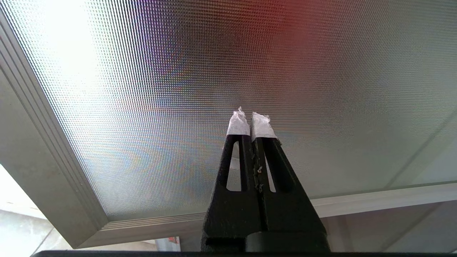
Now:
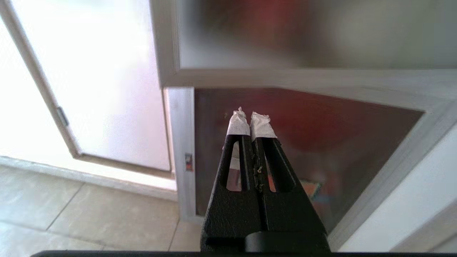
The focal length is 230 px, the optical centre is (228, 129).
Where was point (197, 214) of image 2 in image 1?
out of view
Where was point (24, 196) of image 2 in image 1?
out of view
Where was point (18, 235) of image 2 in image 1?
out of view
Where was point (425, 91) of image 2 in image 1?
out of view
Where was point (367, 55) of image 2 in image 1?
out of view
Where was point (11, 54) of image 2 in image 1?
out of view
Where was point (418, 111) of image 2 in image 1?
out of view
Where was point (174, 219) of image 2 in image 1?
out of view
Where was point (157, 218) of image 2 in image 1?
out of view
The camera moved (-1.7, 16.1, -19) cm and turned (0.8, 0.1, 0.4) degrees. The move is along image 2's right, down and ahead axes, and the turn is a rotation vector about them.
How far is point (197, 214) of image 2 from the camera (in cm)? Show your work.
Same point in image 1: out of view, so can't triangulate
Depth ≈ 94.1 cm
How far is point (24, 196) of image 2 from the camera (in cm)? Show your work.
Same point in image 1: out of view, so can't triangulate
Depth ≈ 117.9 cm
